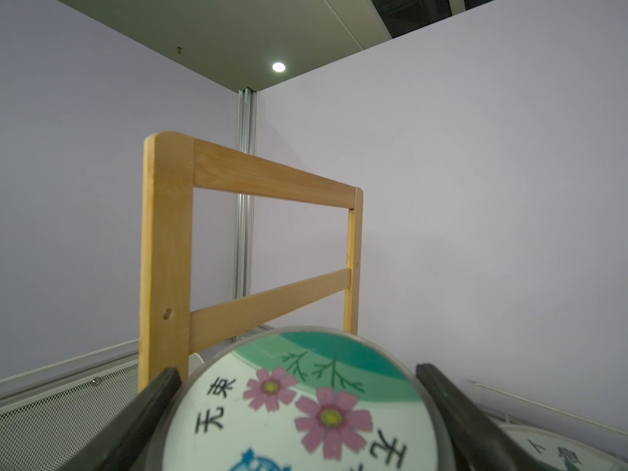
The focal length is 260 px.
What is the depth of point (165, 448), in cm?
7.0
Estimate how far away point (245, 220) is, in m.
0.656
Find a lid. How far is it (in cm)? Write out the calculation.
Position in the image: (305, 399)
Edge pixels: (174, 399), (431, 399)
Span in the image = 431 − 174 = 257 px
True span ≈ 8.0 cm
Distance = focal length × true span ÷ span in the image = 260 × 8.0 ÷ 257 = 8.1 cm
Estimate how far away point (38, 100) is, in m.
0.368
